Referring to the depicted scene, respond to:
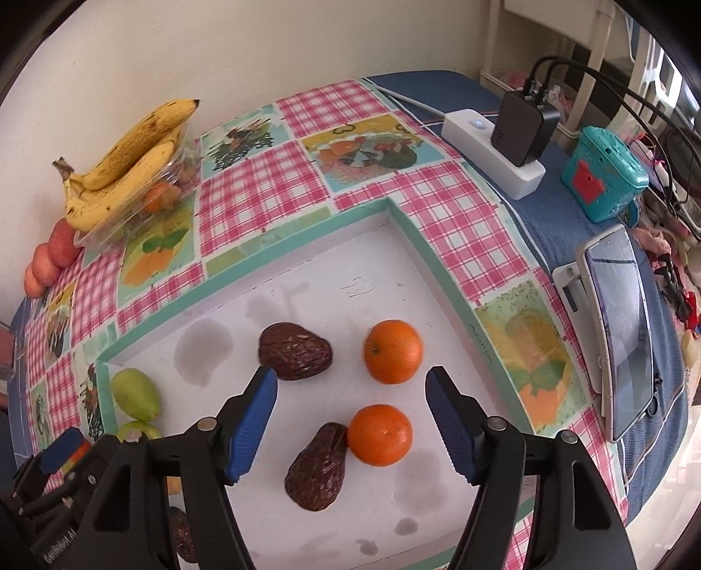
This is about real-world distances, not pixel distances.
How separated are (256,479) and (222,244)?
189mm

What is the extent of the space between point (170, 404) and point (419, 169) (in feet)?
0.958

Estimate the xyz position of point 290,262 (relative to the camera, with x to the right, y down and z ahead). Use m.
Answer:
(-0.043, -0.029, 0.193)

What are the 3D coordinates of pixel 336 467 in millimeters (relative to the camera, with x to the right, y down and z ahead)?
(-7, 90, 127)

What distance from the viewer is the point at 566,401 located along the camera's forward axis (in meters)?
0.144

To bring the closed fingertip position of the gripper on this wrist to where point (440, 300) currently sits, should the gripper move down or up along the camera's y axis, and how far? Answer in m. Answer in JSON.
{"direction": "up", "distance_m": 0.037}

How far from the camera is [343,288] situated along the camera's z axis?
0.189 meters

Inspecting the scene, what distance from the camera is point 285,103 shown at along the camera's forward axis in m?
0.298

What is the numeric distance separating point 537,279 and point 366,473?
194mm

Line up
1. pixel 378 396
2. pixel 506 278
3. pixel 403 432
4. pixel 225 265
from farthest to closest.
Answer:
pixel 225 265 → pixel 506 278 → pixel 378 396 → pixel 403 432

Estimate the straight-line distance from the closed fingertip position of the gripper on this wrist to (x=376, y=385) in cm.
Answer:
4.2

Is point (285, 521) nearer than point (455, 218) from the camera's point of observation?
Yes

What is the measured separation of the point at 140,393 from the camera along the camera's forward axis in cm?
14.6

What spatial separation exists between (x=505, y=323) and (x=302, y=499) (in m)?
0.175

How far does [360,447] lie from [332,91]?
0.416 meters

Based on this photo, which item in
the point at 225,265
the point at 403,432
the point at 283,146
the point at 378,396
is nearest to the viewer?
the point at 403,432

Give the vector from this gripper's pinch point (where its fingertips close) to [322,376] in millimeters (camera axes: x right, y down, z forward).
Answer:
(-19, 12, 40)

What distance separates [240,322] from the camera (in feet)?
0.618

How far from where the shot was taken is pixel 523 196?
21.0cm

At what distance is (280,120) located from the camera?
0.289 metres

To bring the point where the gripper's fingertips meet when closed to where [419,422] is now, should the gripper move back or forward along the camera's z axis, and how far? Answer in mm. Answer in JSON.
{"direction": "forward", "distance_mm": 24}

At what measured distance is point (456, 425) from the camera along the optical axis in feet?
0.246

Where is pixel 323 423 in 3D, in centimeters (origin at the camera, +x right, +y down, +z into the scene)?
(-1.6, 7.8, 15.9)

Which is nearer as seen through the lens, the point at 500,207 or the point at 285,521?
the point at 285,521

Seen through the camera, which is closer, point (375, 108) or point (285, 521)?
point (285, 521)

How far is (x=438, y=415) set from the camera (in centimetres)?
9.1

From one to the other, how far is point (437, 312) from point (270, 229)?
14.6 cm
